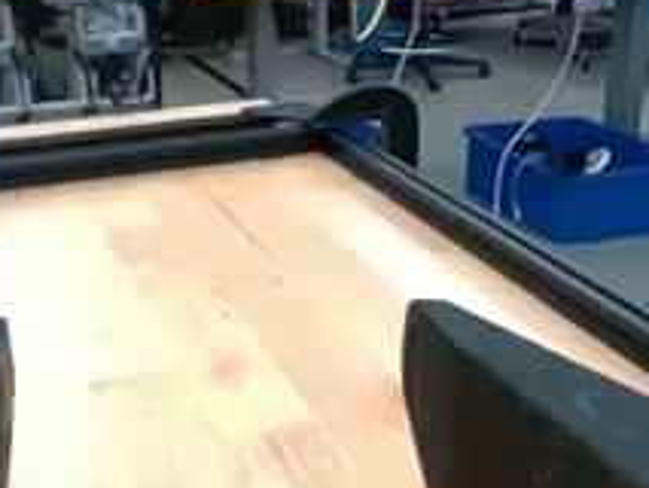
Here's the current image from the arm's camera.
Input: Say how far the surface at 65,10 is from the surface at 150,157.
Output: Roughly 1519 millimeters
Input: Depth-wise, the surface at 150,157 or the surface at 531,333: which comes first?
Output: The surface at 531,333
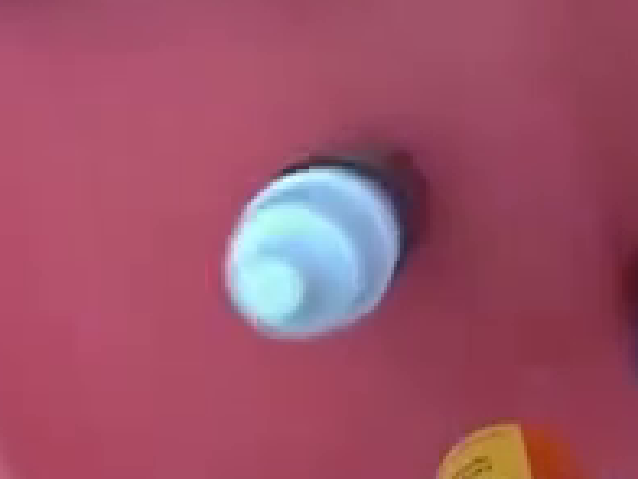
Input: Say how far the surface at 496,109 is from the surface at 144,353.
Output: Roughly 65 millimeters
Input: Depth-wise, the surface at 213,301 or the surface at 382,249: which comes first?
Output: The surface at 382,249
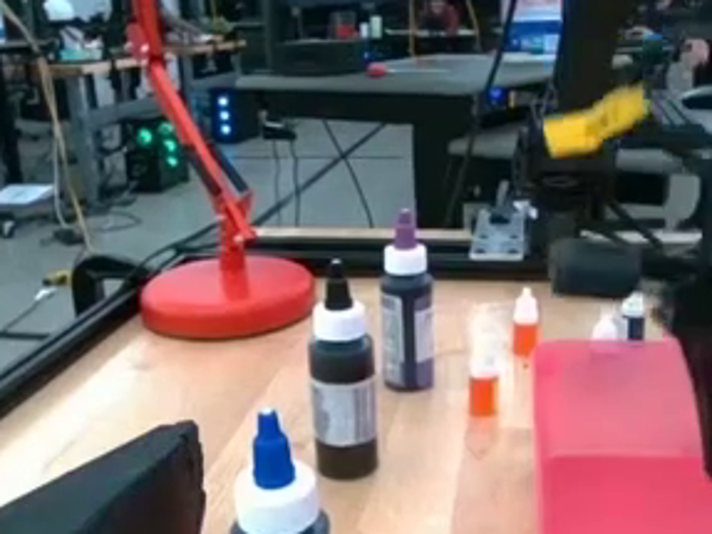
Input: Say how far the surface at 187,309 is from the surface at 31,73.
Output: Roughly 3490 millimeters
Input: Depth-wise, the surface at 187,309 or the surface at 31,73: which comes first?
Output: The surface at 187,309
